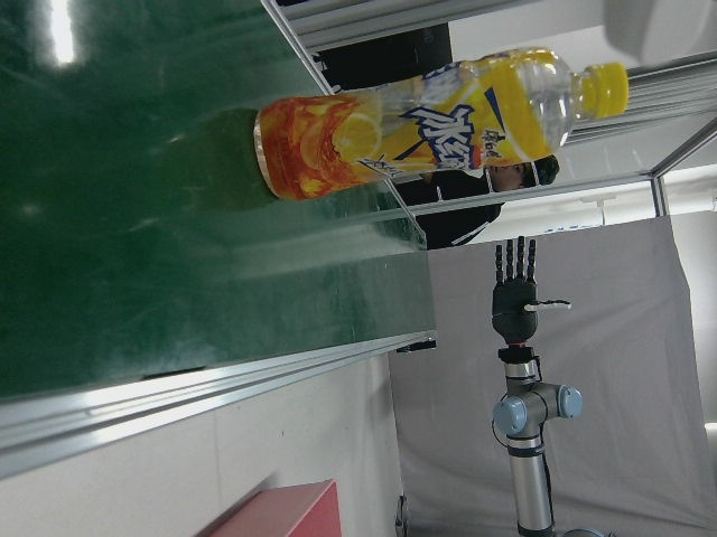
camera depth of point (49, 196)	154 millimeters
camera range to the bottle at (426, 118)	304 millimeters
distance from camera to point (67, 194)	161 millimeters
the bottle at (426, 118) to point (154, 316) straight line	192 millimeters
